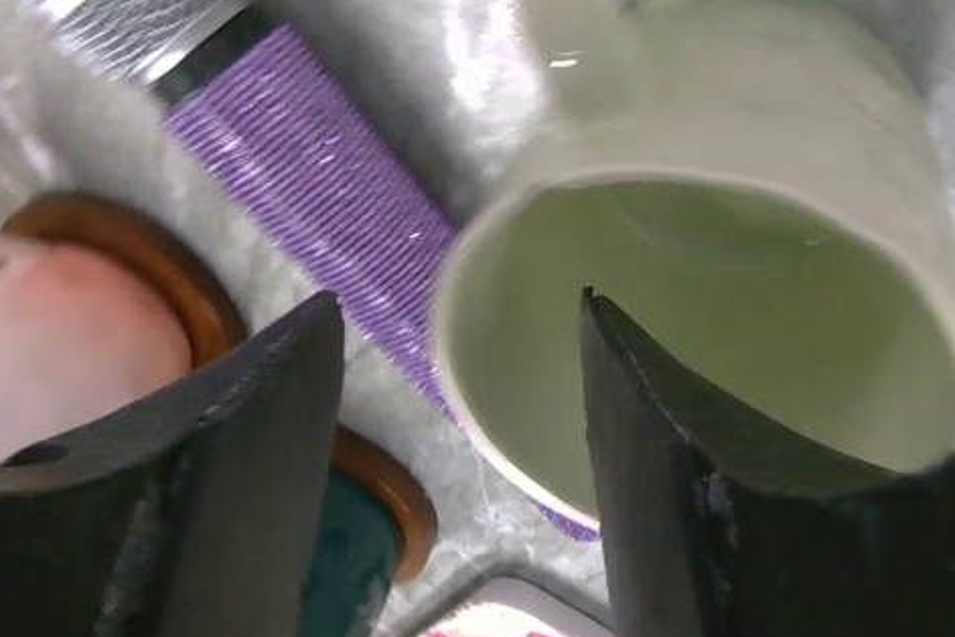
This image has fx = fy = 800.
- Which statement about distance from the camera is false: the pink mug at (57, 339) is nearer or the pale green mug at (732, 177) is nearer?
- The pink mug is nearer.
- To set a block down between the pale green mug at (732, 177) and the pink mug at (57, 339) in the image, which side of the pale green mug at (732, 177) should it go on, left or right?
- Left.
- In a selfie-style mirrored version of this photo, is the brown saucer at (90, 222) on the right side?
- Yes.
- When the wrist drifts left in the image from above the pink mug at (57, 339), is it going toward or away from the pale green mug at (732, 177)?
- Away from.
- Panning which way, right or left, would be sensible if you want the brown saucer at (90, 222) centred in the shot?
- Left.
